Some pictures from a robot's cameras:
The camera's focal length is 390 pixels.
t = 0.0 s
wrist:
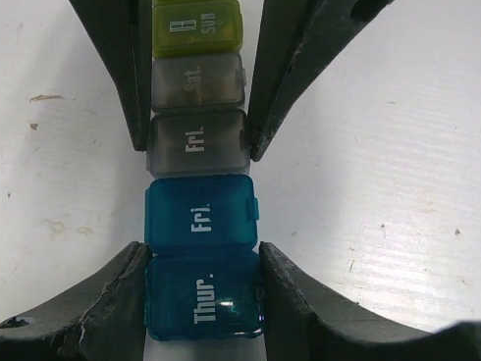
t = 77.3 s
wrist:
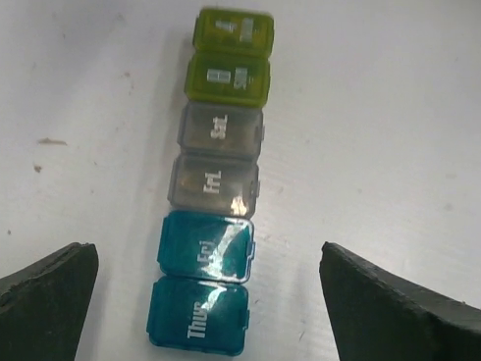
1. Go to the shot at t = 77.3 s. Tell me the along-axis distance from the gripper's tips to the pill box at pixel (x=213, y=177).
About 41 millimetres.
